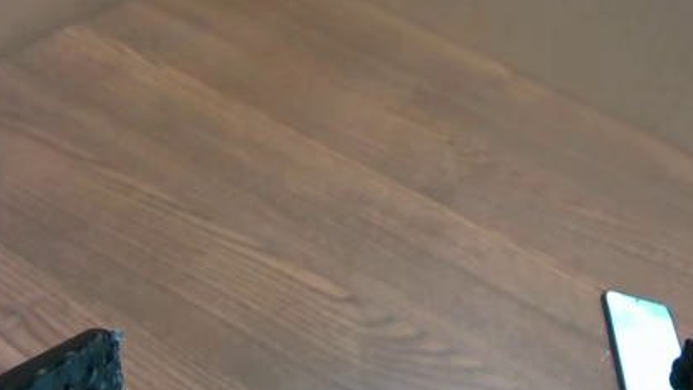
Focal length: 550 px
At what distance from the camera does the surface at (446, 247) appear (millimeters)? 565
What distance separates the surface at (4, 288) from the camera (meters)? 0.438
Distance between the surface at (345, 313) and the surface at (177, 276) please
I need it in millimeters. 147
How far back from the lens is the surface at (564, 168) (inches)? 27.9
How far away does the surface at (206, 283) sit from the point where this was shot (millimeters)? 478
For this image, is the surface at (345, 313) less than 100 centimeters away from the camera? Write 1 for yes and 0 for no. 1
